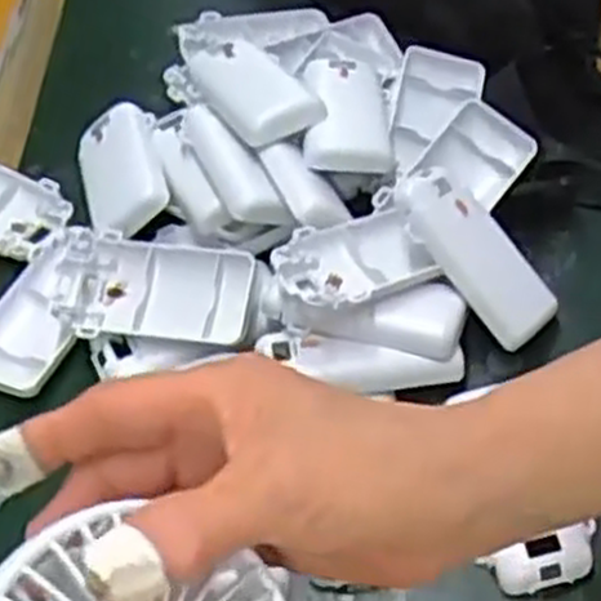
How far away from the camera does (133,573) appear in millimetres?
251

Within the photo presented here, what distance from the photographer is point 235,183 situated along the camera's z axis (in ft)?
1.632

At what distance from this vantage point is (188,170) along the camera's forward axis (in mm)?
524

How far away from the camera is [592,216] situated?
522 millimetres

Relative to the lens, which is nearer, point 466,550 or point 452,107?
point 466,550

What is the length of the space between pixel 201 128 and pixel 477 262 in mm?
163

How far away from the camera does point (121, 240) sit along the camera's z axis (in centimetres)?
49.5

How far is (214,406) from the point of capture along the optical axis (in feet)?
0.930

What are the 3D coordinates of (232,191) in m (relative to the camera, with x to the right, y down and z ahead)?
(-0.032, -0.053, 0.497)

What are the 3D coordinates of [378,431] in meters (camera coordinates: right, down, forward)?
(0.022, 0.036, 0.277)

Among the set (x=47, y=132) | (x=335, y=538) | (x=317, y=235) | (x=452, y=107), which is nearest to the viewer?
(x=335, y=538)

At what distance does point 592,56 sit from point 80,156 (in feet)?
0.975

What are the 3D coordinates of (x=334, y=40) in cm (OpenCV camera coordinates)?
(2.0, -15.2, 58.8)

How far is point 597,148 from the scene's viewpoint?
54.5 centimetres

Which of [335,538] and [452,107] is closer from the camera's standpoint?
[335,538]

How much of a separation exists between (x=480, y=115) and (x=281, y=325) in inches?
5.98

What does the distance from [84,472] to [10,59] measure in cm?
40.2

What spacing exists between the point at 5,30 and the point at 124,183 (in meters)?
0.191

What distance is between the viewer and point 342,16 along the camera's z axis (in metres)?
0.614

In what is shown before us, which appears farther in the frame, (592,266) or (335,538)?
(592,266)

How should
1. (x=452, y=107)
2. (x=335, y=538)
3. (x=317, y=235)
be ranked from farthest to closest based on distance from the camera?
(x=452, y=107)
(x=317, y=235)
(x=335, y=538)

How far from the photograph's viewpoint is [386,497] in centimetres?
26.5
